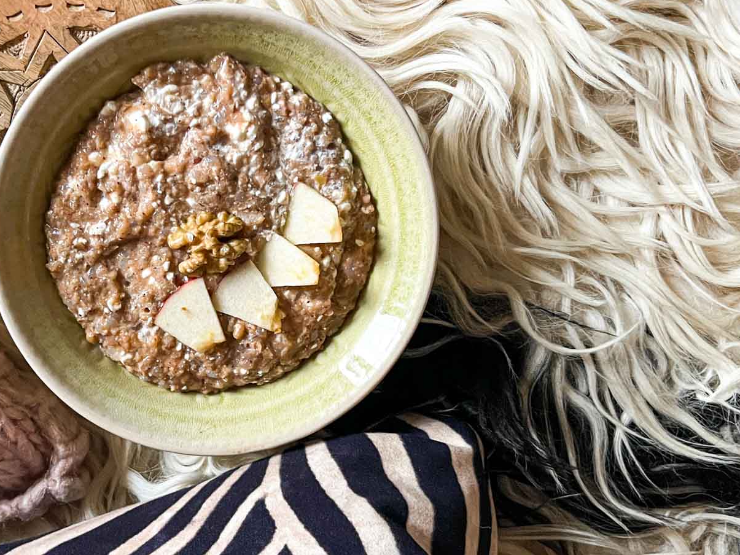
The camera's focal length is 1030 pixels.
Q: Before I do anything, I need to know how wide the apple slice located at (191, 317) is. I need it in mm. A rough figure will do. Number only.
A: 24
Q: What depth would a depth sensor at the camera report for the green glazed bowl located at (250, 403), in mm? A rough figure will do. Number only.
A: 396
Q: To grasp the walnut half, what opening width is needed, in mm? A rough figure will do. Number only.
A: 23
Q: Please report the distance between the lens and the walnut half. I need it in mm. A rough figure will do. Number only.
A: 371
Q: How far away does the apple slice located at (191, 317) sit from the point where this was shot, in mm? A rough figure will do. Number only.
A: 380
